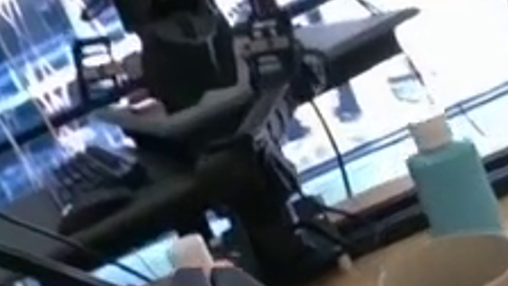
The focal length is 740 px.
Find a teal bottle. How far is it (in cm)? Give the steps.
Location: (445, 166)
Edges: (415, 190), (484, 167)
Apparent size = √((484 - 415)² + (190 - 167)²) = 73 px
True size ≈ 4.9 cm
Distance = focal length · true size / apparent size = 740 · 4.9 / 73 = 49.7 cm
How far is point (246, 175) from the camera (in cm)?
74.0
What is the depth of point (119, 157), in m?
1.340
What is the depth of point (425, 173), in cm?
52.4
